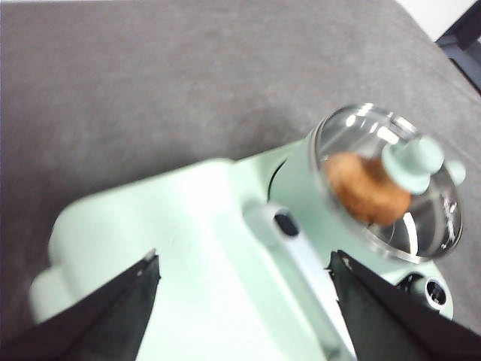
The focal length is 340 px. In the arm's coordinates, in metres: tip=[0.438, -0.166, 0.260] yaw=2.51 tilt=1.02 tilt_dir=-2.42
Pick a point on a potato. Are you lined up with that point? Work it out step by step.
Potato: at (367, 187)
Going straight down, the gripper lands at: (178, 339)
Gap right in the image ≈ 0.135 m
Gap up in the image ≈ 0.116 m
Image right, in the arm's axes = (cos(yaw), sin(yaw)) = (cos(2.51), sin(2.51)) = (-0.807, 0.590)
Image up, in the arm's axes = (-sin(yaw), cos(yaw)) = (-0.590, -0.807)
Move = gap right * image right + gap up * image up = 0.135 * (-0.807, 0.590) + 0.116 * (-0.590, -0.807) = (-0.177, -0.014) m
Target = tip + move = (0.438, -0.166) + (-0.177, -0.014) = (0.261, -0.180) m
Distance to move = sqrt((-0.177)^2 + (-0.014)^2) = 0.178 m
Lined up (within 0.02 m)? 0.178 >= 0.02, so no
